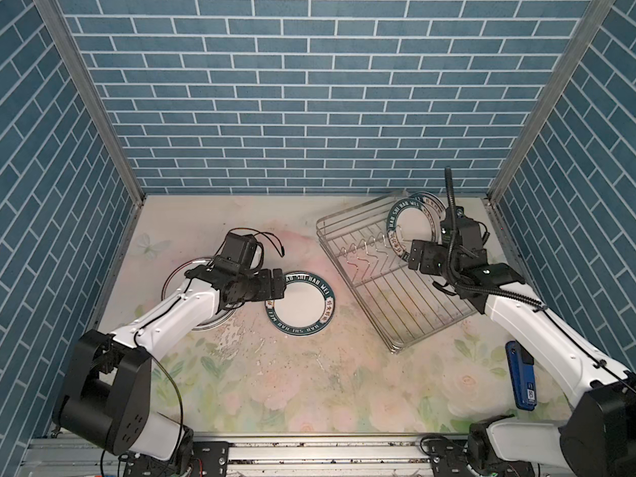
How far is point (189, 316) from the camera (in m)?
0.557
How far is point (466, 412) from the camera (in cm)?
82.4
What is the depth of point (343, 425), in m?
0.800
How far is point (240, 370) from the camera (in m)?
0.873
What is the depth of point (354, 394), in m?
0.840
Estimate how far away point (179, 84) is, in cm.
96.7
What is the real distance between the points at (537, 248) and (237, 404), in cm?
90.5
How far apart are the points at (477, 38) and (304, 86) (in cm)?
42.5
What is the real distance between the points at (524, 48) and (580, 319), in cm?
66.4
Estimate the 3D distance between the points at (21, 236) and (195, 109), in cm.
51.5
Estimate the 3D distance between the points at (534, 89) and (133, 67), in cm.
103.8
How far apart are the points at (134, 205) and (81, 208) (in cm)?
29.9
